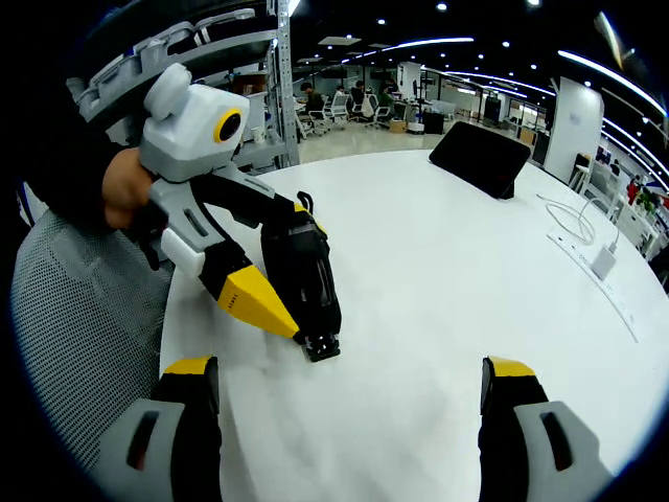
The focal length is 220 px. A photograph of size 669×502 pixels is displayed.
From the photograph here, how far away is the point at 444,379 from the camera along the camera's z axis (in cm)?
14.1

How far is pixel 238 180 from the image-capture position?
0.173 m

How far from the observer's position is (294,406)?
0.437 ft

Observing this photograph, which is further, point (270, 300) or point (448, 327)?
point (448, 327)

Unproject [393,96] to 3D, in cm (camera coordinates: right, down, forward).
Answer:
(115.2, -368.4, 405.9)

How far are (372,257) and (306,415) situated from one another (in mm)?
174

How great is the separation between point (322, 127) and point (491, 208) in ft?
14.118

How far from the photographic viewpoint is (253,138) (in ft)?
3.116

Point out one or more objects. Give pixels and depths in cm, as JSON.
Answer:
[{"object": "black tape measure", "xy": [308, 276], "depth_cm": 14.2}]

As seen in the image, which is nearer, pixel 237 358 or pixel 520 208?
pixel 237 358

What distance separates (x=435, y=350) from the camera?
0.527ft

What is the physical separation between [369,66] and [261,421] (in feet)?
22.294

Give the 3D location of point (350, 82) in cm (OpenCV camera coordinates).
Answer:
(18.8, -461.1, 453.9)

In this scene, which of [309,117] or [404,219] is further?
[309,117]

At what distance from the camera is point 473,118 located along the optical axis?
4310mm

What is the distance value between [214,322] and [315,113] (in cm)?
444.3

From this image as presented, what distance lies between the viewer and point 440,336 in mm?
170

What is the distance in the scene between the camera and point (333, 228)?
0.292m
